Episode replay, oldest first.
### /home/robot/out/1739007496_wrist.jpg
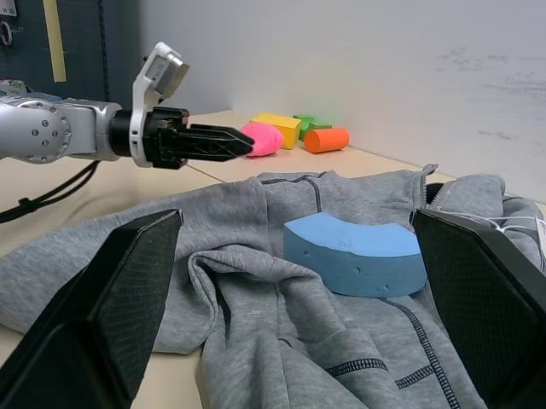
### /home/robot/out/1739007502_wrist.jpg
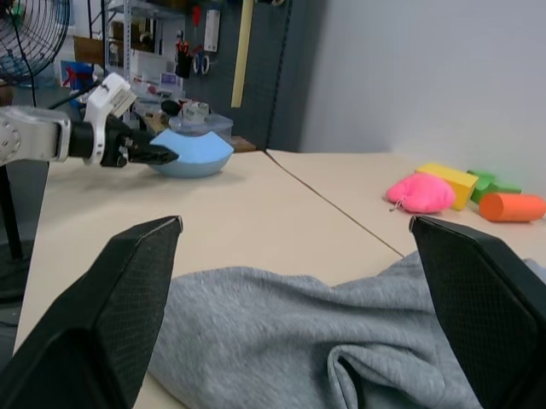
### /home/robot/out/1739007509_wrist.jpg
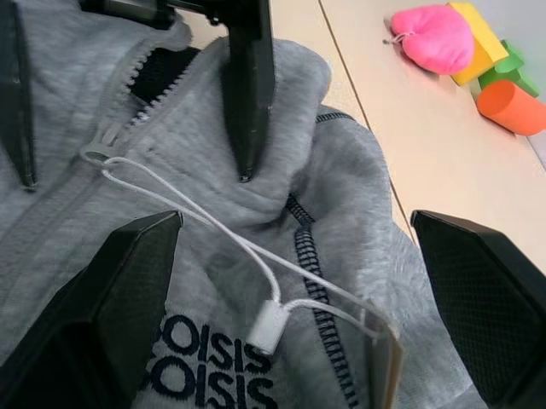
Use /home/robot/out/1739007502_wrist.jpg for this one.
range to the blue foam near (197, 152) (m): 0.532
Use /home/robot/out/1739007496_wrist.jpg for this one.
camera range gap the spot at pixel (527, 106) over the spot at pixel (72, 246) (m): 0.341
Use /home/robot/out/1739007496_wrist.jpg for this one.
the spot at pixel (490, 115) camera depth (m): 0.614
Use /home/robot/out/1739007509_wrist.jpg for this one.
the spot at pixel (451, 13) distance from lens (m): 0.398
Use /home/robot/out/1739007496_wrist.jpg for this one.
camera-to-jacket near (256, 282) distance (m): 0.274
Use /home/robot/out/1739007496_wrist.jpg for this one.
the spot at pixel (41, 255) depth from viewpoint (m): 0.232
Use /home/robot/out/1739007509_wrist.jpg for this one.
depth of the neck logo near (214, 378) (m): 0.099
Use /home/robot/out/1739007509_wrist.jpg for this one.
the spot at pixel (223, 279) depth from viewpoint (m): 0.120
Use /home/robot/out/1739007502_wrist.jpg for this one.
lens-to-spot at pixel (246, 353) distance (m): 0.201
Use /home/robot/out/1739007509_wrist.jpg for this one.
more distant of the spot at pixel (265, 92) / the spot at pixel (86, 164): spot at pixel (265, 92)
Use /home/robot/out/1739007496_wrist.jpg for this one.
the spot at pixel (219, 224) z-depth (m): 0.326
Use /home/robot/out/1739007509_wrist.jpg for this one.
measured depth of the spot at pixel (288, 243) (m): 0.131
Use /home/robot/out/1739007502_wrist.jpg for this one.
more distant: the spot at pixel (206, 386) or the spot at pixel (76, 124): spot at pixel (76, 124)
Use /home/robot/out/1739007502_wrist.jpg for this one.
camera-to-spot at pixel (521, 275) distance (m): 0.063
